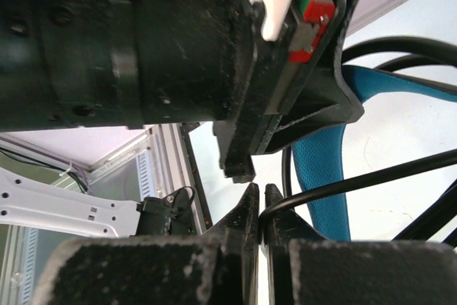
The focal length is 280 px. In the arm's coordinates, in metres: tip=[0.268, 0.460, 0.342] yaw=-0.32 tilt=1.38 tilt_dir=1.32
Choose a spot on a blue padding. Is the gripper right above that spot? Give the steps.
Blue padding: pixel (317, 150)
Where the gripper would land: (262, 189)
Error right in the image ~ 0.026 m
Error up in the image ~ 0.032 m
Image right, in the arm's axes = (cos(yaw), sin(yaw)) = (cos(-0.32), sin(-0.32)) = (0.949, -0.315)
Image up, in the arm's axes = (-sin(yaw), cos(yaw)) = (0.315, 0.949)
Move = error right * image right + error up * image up = 0.026 * (0.949, -0.315) + 0.032 * (0.315, 0.949) = (0.035, 0.022) m
New position = tip + move = (0.268, 0.460) + (0.035, 0.022) = (0.303, 0.482) m
Length of the move = sqrt(0.035**2 + 0.022**2) = 0.041 m
Lined up (within 0.02 m)? 0.041 >= 0.02, so no
